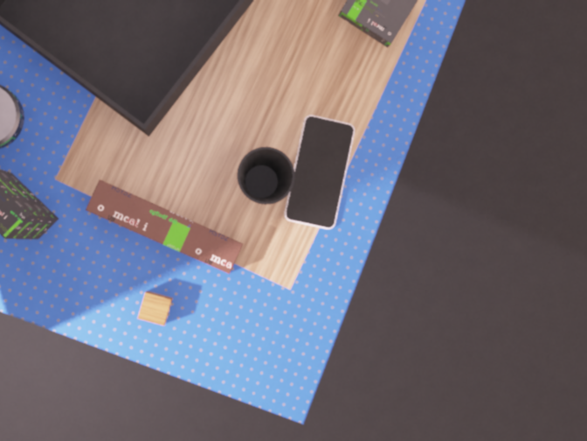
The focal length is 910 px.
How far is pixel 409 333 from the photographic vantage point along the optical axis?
2.074 m

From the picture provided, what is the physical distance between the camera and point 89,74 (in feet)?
3.961

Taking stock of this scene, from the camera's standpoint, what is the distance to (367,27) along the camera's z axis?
1216 millimetres

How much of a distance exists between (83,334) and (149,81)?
345mm

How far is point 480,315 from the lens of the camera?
2089 millimetres

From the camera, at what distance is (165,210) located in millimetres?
1178

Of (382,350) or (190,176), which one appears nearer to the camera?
(190,176)

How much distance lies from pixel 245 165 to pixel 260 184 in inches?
3.10

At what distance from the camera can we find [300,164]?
48.17 inches

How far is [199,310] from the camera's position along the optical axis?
3.990ft

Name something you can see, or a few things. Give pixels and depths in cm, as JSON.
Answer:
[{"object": "phone", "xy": [320, 171], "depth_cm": 122.6}, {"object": "cup", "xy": [265, 175], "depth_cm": 122.3}, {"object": "cube", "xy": [155, 308], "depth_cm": 117.6}]

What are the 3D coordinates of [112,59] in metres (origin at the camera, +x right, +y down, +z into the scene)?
(-0.240, -0.214, 1.210)

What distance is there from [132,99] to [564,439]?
1397 mm

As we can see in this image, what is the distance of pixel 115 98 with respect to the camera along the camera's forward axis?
121.0 centimetres

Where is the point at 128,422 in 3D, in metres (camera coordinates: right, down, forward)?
(-0.363, 0.445, 2.015)

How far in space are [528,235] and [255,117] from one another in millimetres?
1074
